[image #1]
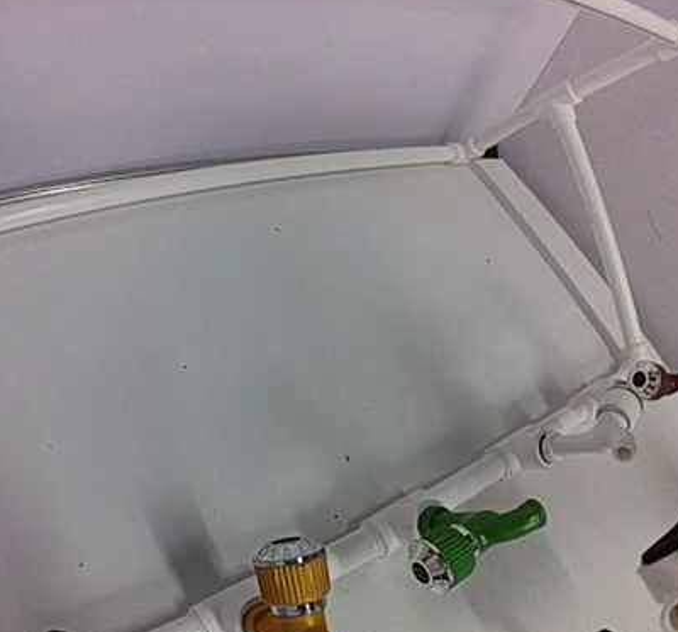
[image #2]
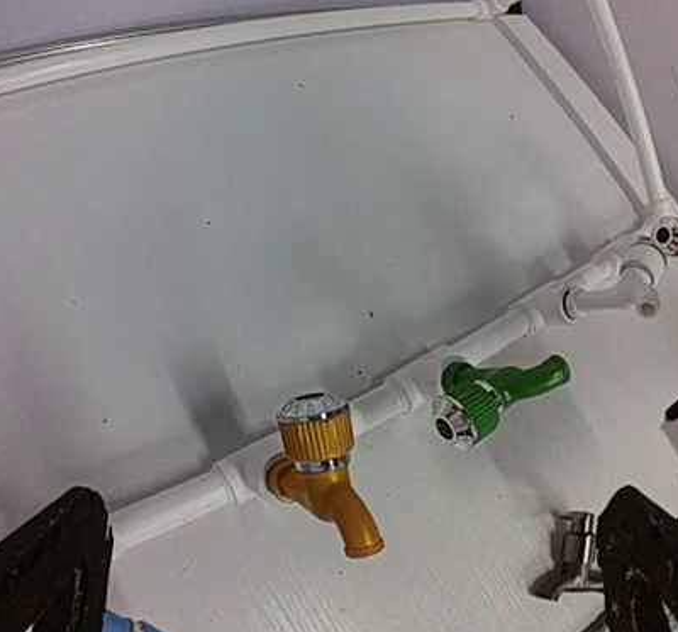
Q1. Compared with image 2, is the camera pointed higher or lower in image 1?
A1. higher

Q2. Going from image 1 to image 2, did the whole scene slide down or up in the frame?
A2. up

